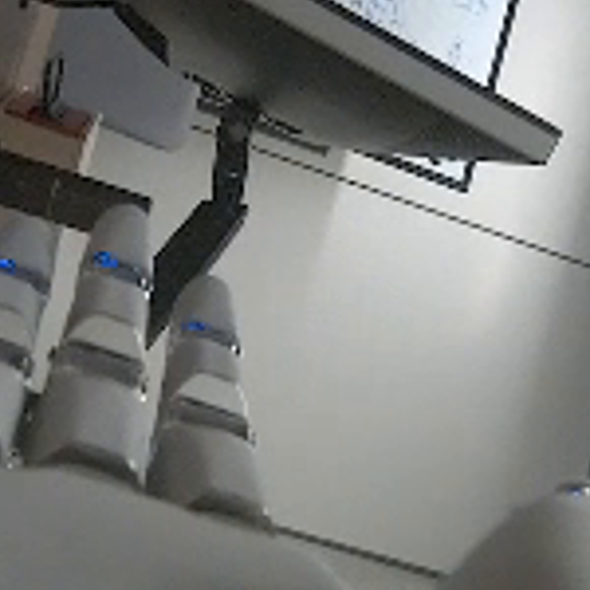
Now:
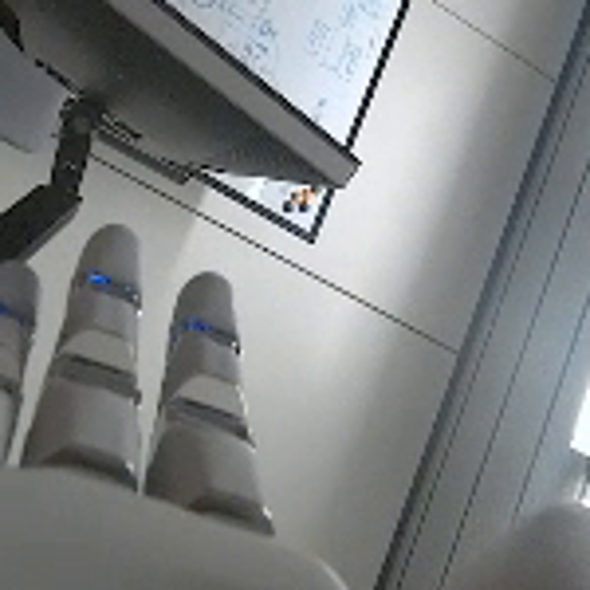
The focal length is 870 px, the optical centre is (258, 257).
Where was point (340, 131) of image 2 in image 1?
[482, 73]
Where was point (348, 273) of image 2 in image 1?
[501, 214]
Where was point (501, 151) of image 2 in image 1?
out of view
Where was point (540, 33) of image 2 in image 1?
out of view
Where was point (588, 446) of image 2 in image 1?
out of view
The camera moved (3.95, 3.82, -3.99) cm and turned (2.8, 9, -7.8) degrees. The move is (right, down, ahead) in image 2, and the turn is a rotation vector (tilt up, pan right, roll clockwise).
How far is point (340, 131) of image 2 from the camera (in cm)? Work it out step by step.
In image 1: (482, 73)
Lens distortion: small, but non-square pixels can throw off triangulation
Depth by eye ~ 228.6 cm
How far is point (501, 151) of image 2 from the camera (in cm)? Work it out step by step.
In image 1: out of view, so can't triangulate
Depth by eye ~ 271.9 cm
